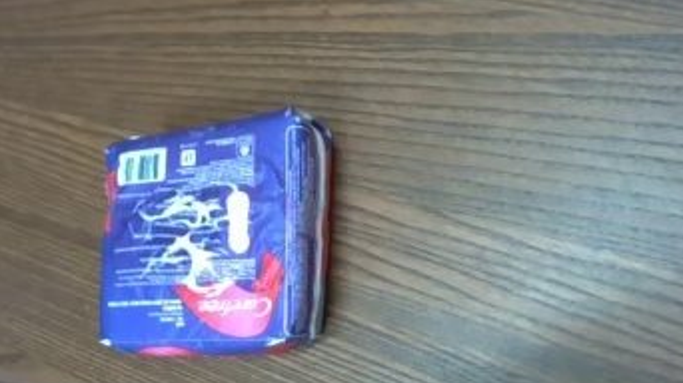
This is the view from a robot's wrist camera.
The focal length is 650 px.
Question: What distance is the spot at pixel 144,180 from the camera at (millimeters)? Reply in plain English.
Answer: It's about 363 millimetres away.

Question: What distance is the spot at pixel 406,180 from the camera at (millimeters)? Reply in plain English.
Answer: It's about 369 millimetres away.

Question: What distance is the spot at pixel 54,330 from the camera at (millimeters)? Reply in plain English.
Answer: It's about 437 millimetres away.

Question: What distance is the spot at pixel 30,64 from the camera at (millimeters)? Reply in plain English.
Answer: It's about 483 millimetres away.

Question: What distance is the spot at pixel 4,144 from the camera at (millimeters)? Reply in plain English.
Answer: It's about 479 millimetres away.

